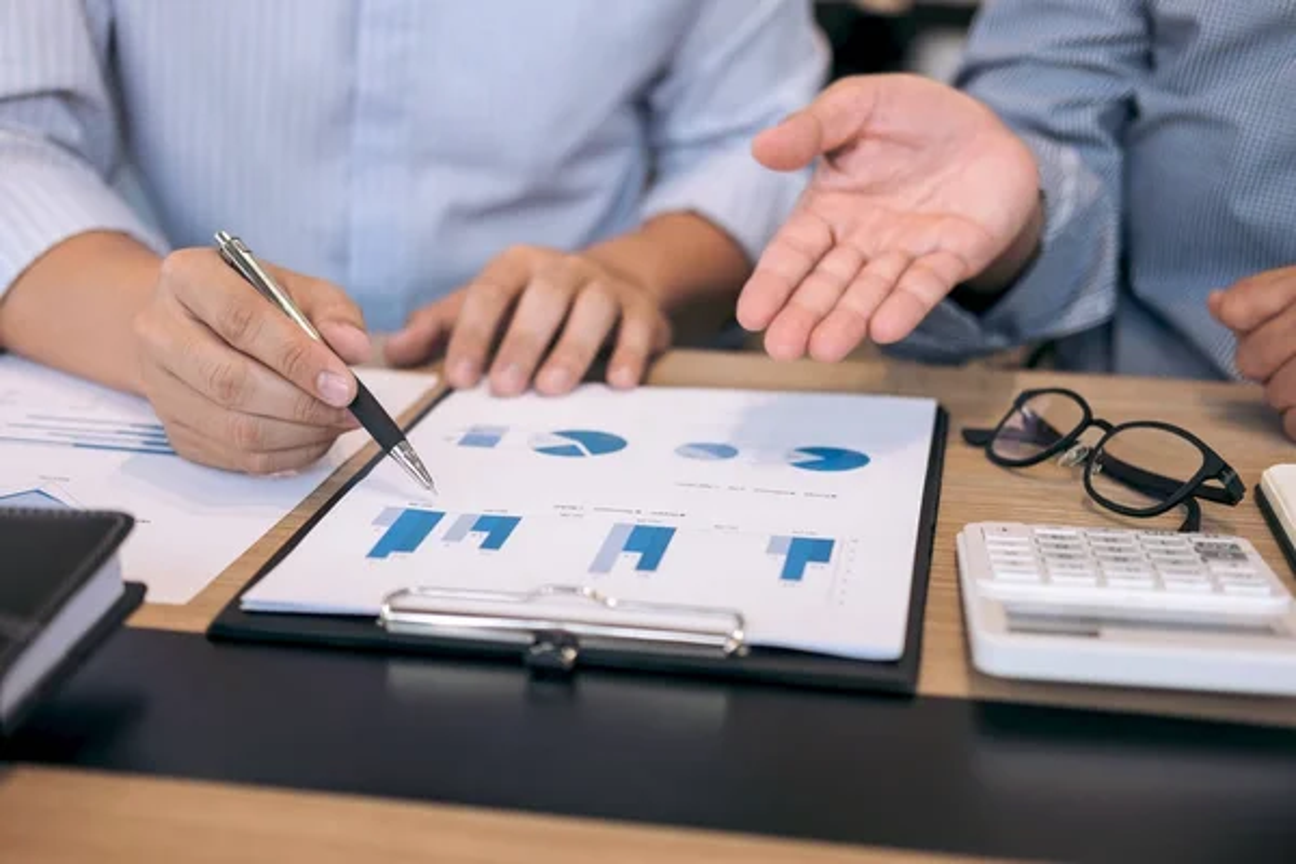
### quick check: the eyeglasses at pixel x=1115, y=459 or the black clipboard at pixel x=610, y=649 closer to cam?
black clipboard

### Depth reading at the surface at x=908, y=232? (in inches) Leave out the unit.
32.8

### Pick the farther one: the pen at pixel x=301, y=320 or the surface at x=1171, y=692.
pen at pixel x=301, y=320

